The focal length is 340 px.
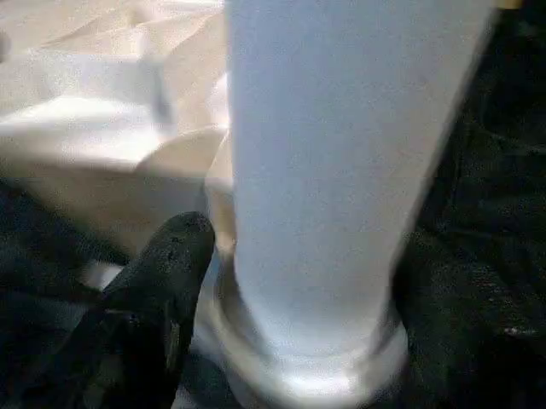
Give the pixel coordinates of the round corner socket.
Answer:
(307, 375)

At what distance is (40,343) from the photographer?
136mm

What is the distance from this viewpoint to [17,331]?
0.140m
